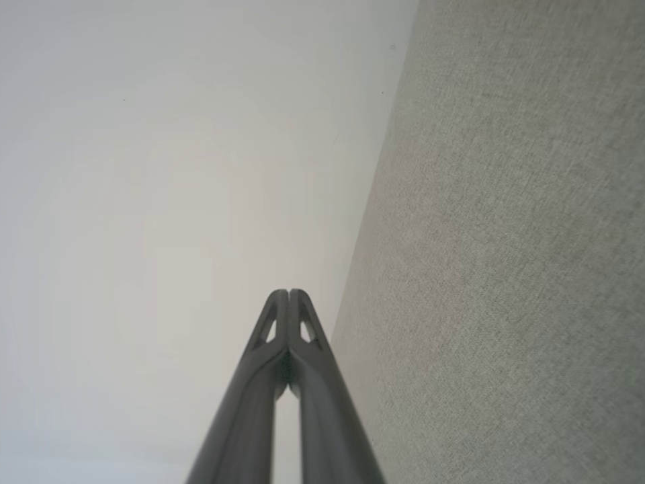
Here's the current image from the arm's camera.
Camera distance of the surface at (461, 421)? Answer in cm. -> ~20.1cm
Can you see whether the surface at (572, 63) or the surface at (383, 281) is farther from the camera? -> The surface at (383, 281)
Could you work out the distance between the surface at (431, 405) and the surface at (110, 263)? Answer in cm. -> ~54.0cm
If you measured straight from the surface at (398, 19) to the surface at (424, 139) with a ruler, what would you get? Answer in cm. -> ~35.3cm
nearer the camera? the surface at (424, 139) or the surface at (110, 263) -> The surface at (424, 139)
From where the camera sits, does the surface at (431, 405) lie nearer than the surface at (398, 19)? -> Yes
